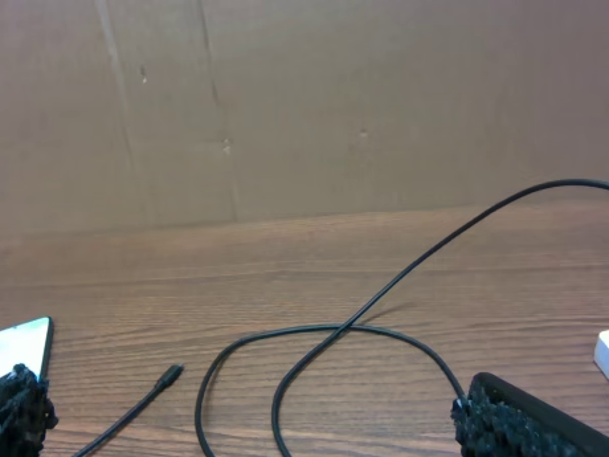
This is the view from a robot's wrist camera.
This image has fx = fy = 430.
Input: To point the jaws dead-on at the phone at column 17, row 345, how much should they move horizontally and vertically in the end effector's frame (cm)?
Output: Left by 24.7 cm and down by 20.8 cm.
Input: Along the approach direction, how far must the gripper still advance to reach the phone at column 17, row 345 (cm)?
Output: 27.4 cm.
